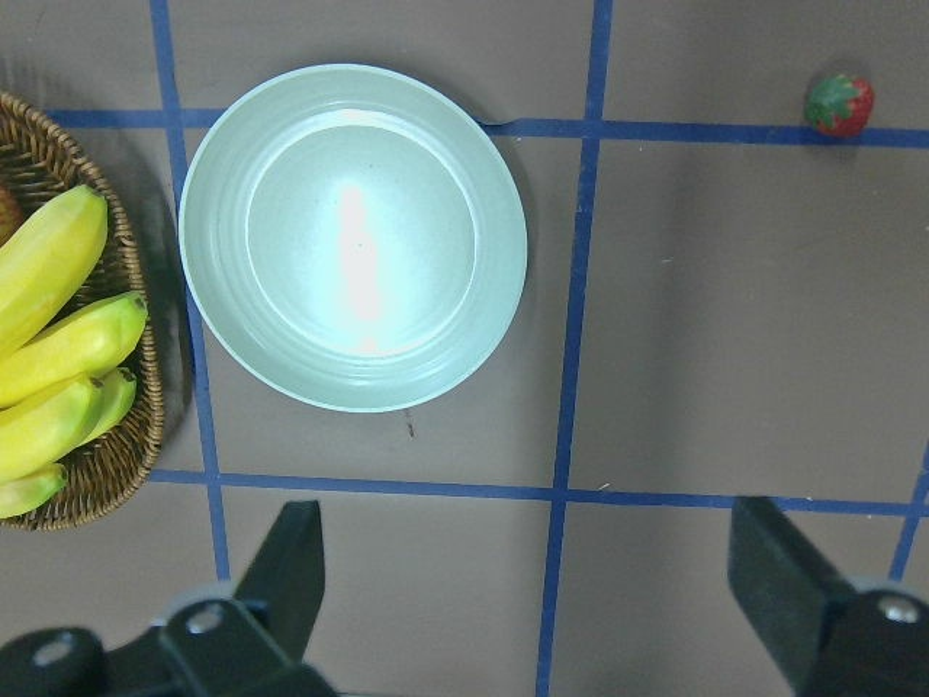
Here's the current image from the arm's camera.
[request] Moving the strawberry at <839, 102> away from the photo's centre by pulling: which side is the puller on, right or left?
[reply] right
[request] Does dragging the strawberry at <839, 102> rightward take it away from the middle of the image?
[reply] yes
